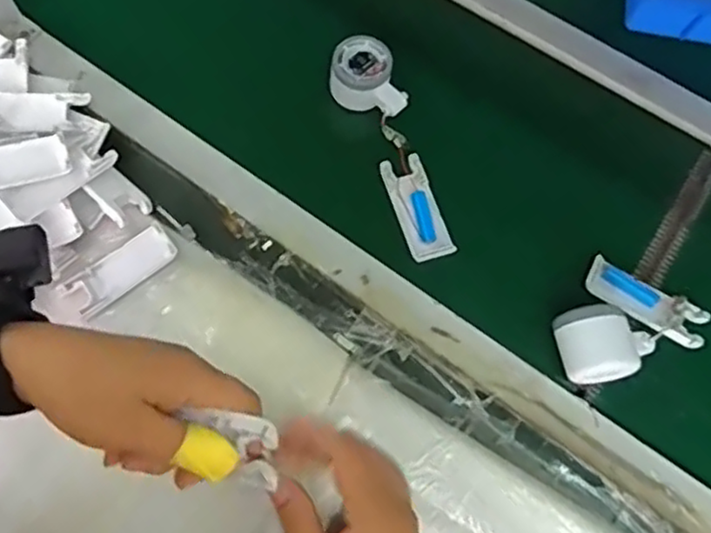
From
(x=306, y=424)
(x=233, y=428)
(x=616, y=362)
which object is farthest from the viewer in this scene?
(x=616, y=362)

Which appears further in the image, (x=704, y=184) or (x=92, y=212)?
(x=704, y=184)

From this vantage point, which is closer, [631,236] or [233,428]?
[233,428]

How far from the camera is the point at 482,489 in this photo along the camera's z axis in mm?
575

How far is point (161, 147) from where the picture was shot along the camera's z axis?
0.637m

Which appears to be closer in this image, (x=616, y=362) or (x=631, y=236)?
(x=616, y=362)

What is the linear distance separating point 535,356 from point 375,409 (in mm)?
148

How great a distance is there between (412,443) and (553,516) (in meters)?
0.122

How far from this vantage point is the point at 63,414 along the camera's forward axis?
0.328m

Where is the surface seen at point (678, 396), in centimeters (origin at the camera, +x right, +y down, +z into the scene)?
(29.0, 11.5, 65.0)

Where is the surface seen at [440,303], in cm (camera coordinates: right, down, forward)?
(7.5, 3.2, 61.6)

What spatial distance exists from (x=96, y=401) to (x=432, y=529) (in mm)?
330

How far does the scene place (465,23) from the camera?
2.444 ft

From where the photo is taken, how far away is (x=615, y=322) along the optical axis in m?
0.578

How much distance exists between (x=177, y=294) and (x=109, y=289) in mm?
62

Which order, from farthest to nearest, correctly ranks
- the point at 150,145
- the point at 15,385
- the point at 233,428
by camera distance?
the point at 150,145 > the point at 233,428 > the point at 15,385

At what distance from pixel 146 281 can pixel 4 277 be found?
0.271m

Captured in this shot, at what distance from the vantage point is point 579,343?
57.9 cm

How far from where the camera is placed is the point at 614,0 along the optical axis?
0.763 metres

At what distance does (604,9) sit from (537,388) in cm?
44.1

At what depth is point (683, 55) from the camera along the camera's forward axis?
0.734 m

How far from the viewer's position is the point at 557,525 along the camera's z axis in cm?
56.8

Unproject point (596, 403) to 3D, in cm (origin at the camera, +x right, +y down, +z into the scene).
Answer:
(20.5, 11.5, 61.2)
